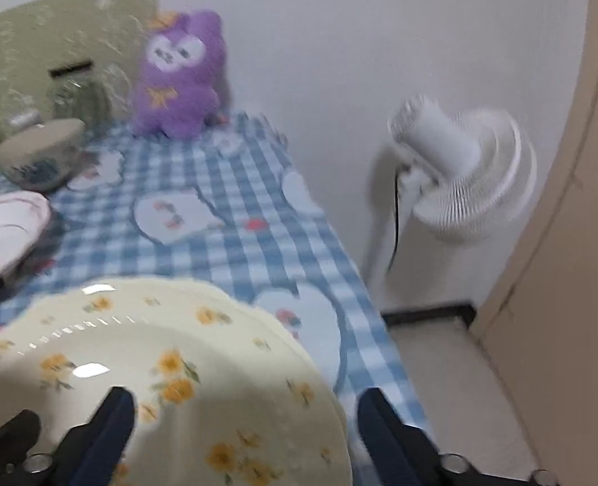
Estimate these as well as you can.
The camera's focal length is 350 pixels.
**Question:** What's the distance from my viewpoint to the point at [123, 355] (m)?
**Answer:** About 0.159 m.

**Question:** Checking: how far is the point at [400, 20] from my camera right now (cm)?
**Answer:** About 57.0 cm.

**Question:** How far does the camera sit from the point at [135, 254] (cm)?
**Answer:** About 26.5 cm.

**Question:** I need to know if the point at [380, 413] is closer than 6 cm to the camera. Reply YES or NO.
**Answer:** NO.

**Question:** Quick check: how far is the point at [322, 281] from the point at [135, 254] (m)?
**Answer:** About 0.153 m.

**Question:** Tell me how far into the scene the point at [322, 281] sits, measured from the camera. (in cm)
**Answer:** About 26.6 cm.

